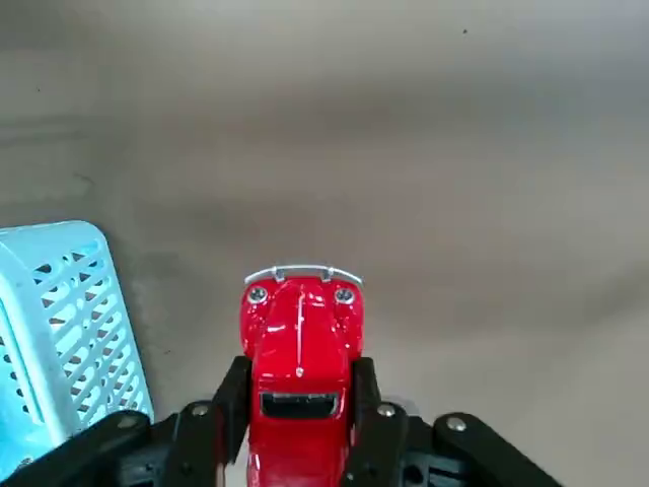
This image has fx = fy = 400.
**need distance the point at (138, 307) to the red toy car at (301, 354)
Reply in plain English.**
35.2 cm

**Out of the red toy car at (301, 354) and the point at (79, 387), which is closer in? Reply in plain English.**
The red toy car at (301, 354), it seems.

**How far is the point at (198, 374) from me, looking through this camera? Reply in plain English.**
The depth is 44.9 cm.

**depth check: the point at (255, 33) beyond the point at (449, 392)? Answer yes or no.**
No

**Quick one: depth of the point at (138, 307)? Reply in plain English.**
Its depth is about 42.5 cm.

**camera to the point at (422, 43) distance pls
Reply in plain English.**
About 36.6 cm from the camera.

